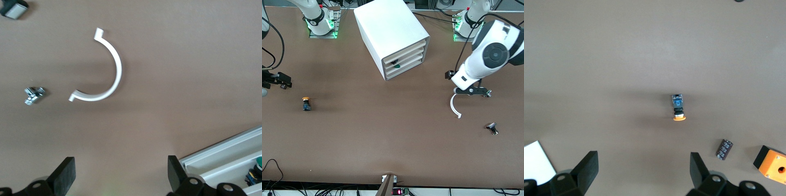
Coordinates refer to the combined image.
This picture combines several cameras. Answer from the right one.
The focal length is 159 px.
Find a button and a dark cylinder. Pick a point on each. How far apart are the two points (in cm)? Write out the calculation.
Button: at (678, 108), depth ~ 48.2 cm
Dark cylinder: at (724, 149), depth ~ 50.1 cm
Offset in the image plane ~ 20.2 cm
Depth offset = 50.1 - 48.2 = 1.9 cm
Straight-line distance = sqrt(offset in the image plane**2 + depth offset**2) = sqrt(20.2**2 + 1.9**2) = 20.3 cm
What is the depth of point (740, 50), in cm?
46.9
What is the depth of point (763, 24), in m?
0.453
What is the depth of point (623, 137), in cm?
53.6
